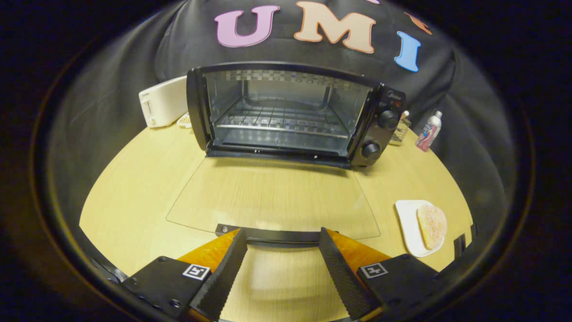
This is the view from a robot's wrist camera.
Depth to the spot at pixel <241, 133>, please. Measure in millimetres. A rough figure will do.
287 mm

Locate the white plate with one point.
<406, 219>

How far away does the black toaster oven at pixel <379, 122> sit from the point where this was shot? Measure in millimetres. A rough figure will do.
207 mm

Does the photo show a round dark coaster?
no

